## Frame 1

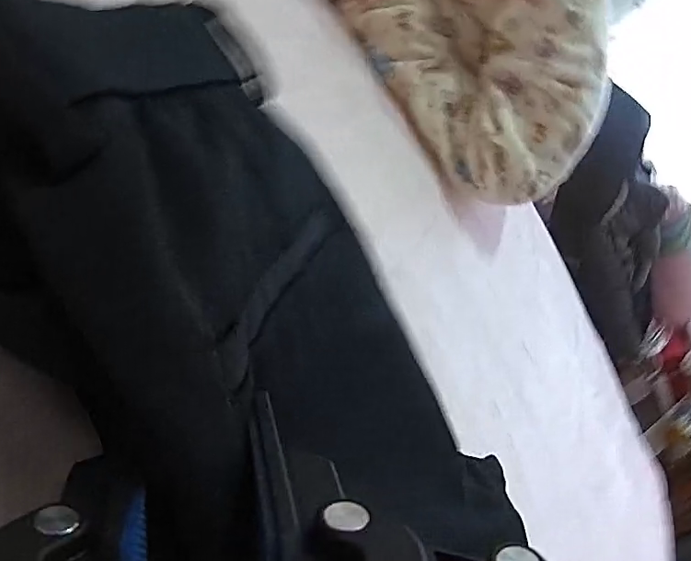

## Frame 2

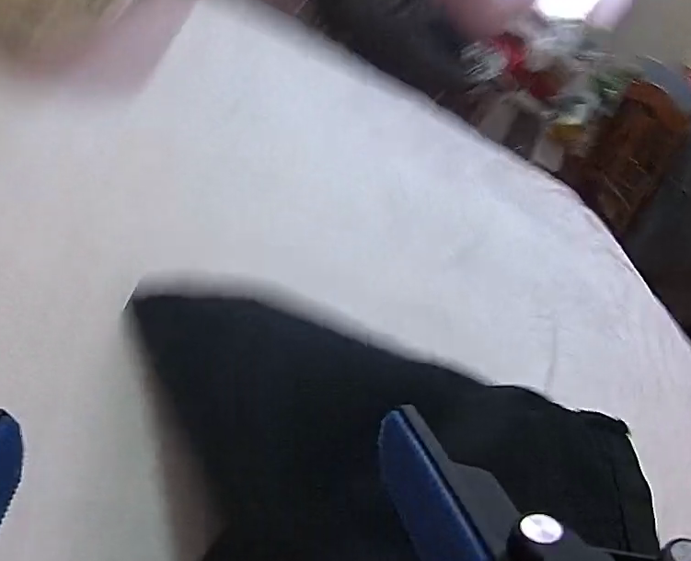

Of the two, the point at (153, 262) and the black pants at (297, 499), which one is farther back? The point at (153, 262).
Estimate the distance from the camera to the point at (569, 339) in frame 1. 0.901 m.
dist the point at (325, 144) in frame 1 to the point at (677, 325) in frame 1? 1.796 m.
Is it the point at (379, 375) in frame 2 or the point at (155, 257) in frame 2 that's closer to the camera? The point at (379, 375) in frame 2.
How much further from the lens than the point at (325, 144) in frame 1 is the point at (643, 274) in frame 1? 1.262 m.
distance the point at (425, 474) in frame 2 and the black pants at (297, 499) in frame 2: 0.110 m.
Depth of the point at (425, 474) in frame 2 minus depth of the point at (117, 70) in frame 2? -0.374 m.
